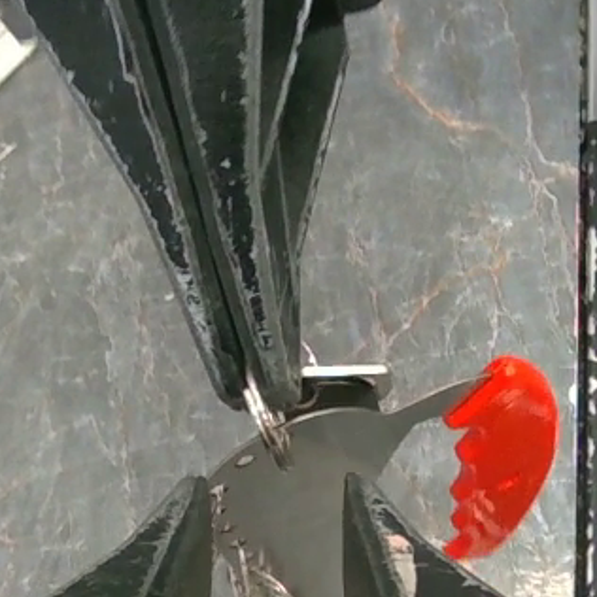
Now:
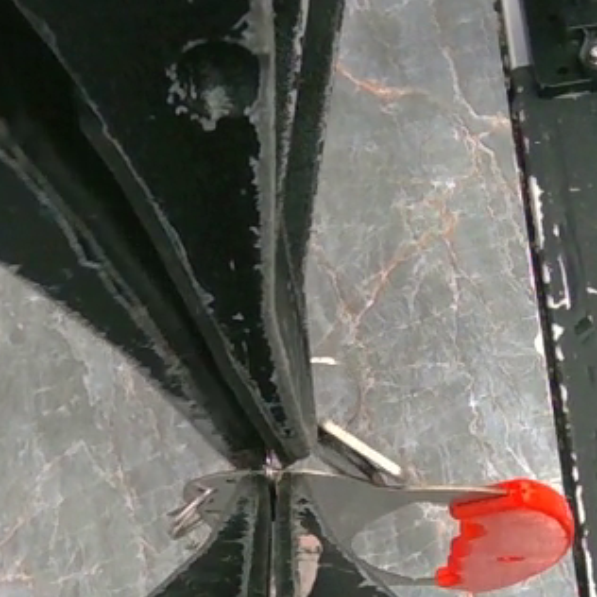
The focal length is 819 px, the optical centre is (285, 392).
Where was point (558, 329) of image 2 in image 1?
[595, 383]
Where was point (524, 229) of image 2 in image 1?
[575, 278]
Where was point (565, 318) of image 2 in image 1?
out of view
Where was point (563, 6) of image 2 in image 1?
out of view
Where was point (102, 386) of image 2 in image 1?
[123, 364]
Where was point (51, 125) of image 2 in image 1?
moved
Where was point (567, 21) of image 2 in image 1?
out of view
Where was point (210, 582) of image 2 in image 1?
on the gripper
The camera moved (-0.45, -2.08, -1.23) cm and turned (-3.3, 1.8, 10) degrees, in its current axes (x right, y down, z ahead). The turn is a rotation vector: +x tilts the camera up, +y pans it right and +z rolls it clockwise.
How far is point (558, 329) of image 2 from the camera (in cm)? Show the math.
Same point in image 1: (595, 383)
Lens distortion: small
Corrected for the turn = (595, 383) rotated by (3.3, -1.8, -10) degrees = (557, 285)
Disparity in y = 285 - 329 = -44 px
Pixels from centre = 285 - 392 = -107 px
Depth = (focal length * move down - pixels from centre * move ahead) / disparity = (819 * (-2.08) - (-107) * (-1.23)) / (-44) = (-1703.52 - 131.61) / (-44) = -1835.13 / (-44) = 41.7 cm
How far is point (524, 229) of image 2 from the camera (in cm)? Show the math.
Same point in image 1: (575, 278)
Lens distortion: small
Corrected for the turn = (575, 278) rotated by (3.3, -1.8, -10) degrees = (521, 184)
Disparity in y = 184 - 229 = -45 px
Pixels from centre = 184 - 392 = -208 px
Depth = (focal length * move down - pixels from centre * move ahead) / disparity = (819 * (-2.08) - (-208) * (-1.23)) / (-45) = (-1703.52 - 255.84) / (-45) = -1959.36 / (-45) = 43.5 cm
